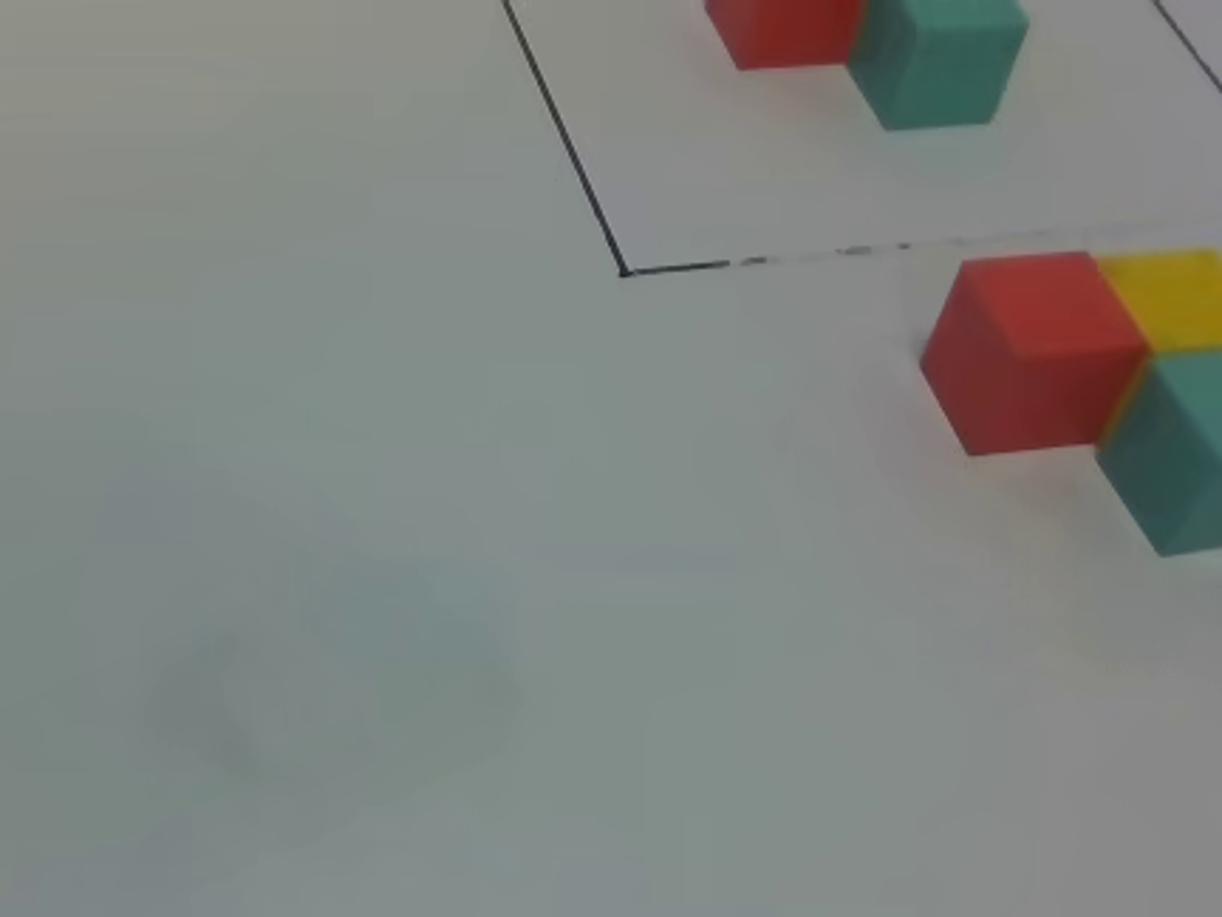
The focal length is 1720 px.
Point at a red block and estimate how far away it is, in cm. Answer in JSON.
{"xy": [1036, 352], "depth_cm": 47.6}
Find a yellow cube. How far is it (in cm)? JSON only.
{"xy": [1186, 298], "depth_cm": 48.5}
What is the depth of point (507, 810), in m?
0.418
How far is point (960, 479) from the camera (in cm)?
48.9
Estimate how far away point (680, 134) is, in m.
0.580
